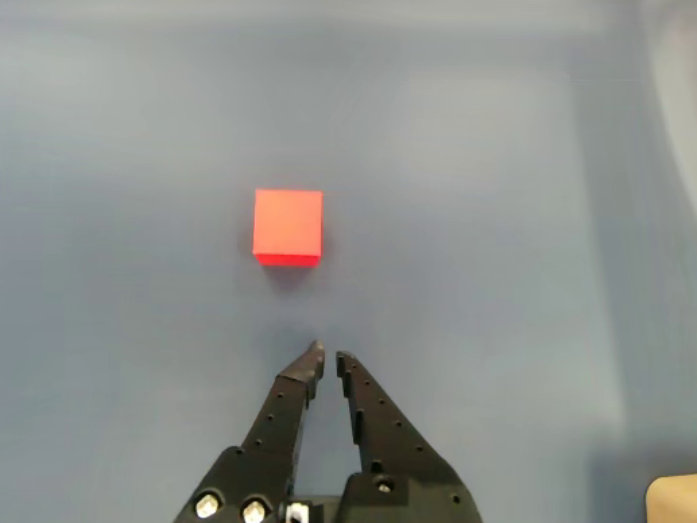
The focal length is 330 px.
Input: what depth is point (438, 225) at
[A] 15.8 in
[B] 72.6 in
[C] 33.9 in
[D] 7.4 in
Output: D
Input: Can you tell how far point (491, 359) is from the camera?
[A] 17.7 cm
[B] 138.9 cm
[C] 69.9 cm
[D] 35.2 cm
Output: A
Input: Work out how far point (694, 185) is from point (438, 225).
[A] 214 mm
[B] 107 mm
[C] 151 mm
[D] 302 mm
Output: C
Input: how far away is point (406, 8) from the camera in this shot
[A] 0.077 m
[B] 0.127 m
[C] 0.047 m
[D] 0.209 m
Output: D
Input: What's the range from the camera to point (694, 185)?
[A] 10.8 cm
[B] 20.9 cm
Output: B
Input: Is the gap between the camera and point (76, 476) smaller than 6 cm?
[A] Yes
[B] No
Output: B
